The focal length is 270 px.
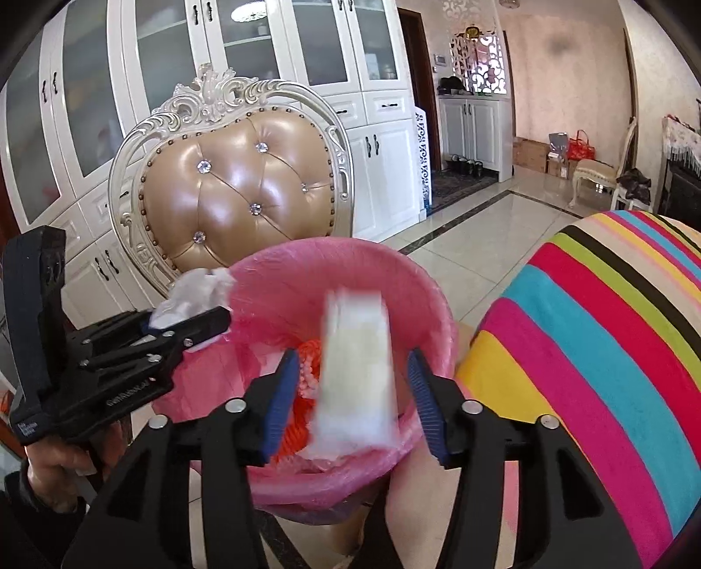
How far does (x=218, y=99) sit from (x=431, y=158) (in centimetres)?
302.8

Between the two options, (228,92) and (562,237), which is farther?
(228,92)

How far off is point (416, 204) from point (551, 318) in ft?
6.150

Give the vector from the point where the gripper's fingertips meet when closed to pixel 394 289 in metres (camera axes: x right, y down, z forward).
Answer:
(0.035, -0.036, 0.103)

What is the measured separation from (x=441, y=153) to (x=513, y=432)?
3.442 metres

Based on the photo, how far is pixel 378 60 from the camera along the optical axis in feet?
3.856

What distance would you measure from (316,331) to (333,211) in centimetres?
38.5

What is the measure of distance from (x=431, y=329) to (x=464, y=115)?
126.25 inches

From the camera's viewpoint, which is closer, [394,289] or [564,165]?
[394,289]

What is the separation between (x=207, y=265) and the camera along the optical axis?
0.468 metres

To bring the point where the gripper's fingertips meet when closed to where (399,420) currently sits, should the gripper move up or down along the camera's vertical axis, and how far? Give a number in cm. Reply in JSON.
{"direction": "down", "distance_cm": 3.6}

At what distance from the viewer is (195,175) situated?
15.90 inches

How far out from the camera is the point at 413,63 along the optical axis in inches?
86.27

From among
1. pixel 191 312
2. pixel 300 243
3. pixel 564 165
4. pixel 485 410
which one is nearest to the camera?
pixel 485 410

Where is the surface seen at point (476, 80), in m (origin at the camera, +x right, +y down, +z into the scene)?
(1.427, -2.423, 2.190)

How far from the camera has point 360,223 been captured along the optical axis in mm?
1655

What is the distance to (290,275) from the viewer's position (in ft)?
0.967

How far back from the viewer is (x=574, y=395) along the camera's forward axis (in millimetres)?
135

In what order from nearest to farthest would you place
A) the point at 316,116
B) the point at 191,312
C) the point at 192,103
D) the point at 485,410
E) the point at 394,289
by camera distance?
the point at 485,410
the point at 191,312
the point at 394,289
the point at 192,103
the point at 316,116

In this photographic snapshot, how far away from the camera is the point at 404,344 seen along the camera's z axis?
0.221m

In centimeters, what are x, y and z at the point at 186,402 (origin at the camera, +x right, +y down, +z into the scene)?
(-13.5, 9.2, 17.4)

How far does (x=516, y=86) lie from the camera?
8.165ft

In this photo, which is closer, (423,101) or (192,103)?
(192,103)

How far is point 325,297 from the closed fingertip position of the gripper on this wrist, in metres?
0.182

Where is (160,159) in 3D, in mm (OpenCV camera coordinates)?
(-363, -244, 368)

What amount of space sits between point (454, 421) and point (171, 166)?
1.792 ft

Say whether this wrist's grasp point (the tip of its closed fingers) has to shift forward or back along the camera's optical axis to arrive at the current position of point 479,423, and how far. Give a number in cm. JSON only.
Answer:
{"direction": "back", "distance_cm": 6.3}
